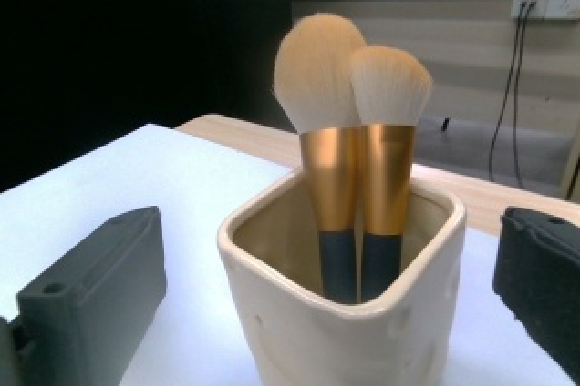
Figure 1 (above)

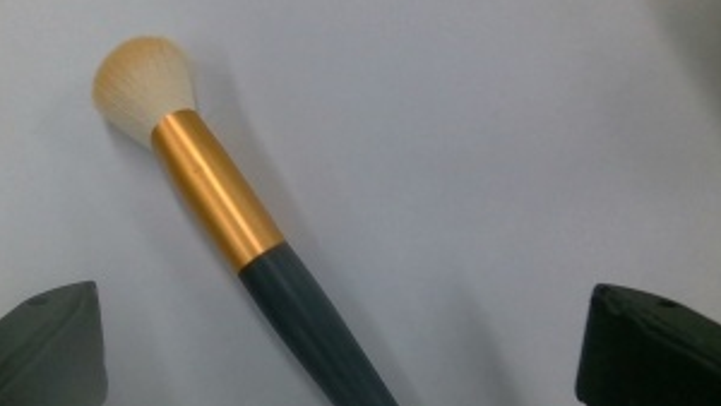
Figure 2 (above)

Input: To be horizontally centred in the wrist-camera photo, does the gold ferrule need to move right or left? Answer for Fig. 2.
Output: Right
